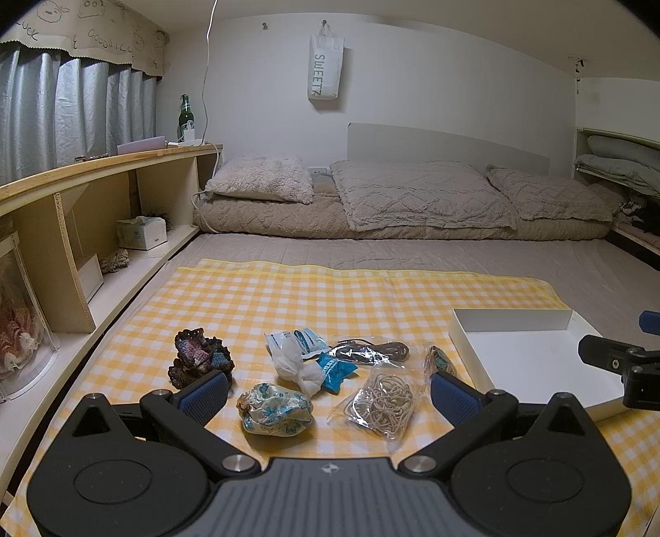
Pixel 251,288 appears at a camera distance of 26.3 inches.
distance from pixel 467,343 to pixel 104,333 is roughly 25.0 inches
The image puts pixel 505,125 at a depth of 47.2 inches.
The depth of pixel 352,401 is 15.7 inches.
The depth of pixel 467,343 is 17.7 inches.
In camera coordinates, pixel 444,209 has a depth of 41.2 inches.
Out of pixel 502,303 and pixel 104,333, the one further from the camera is pixel 502,303.
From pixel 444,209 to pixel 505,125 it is 29.5 inches.
